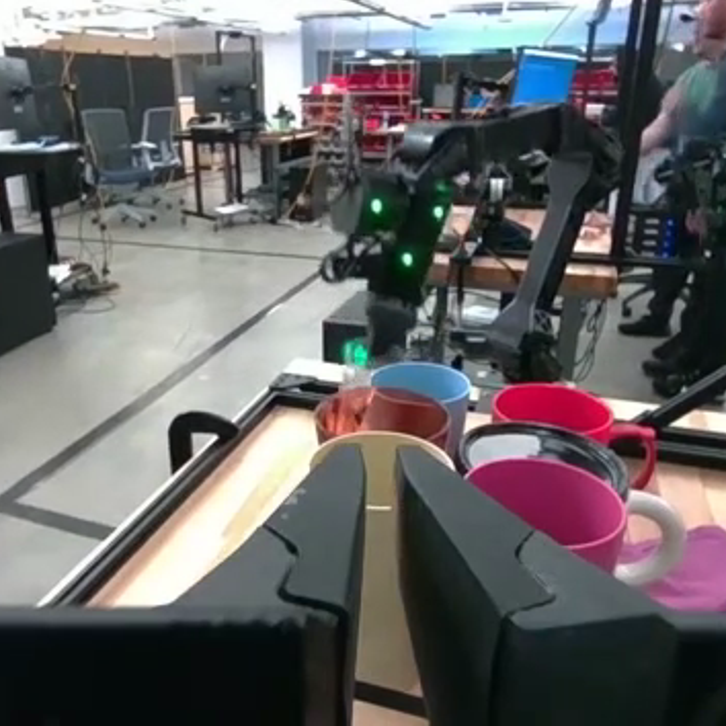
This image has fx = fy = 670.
| distance, fingertips to the red mug at 548,405 (mm) | 420 |
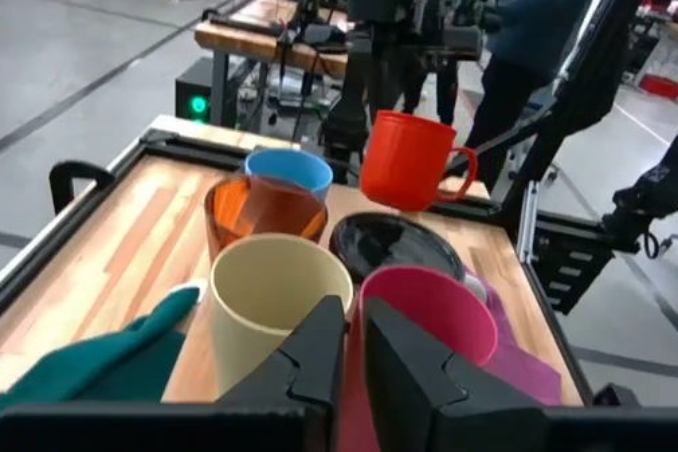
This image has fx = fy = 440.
| distance, fingertips to the magenta cup at 418,290 (mm) | 159 |
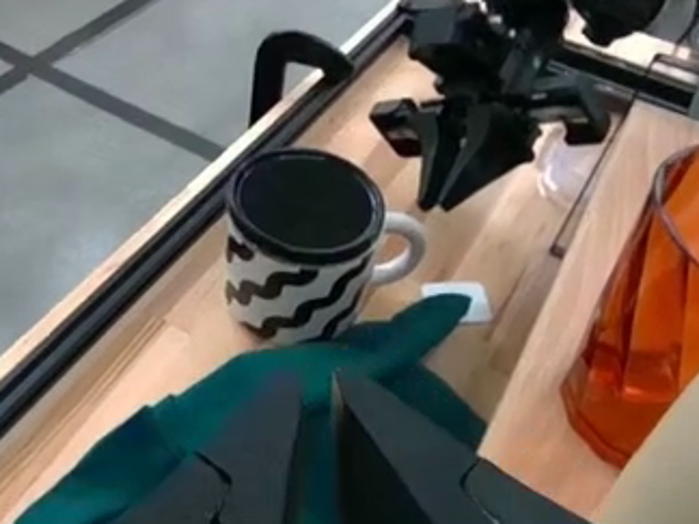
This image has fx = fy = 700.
| distance, fingertips to the green cloth at 378,350 (mm) | 340 |
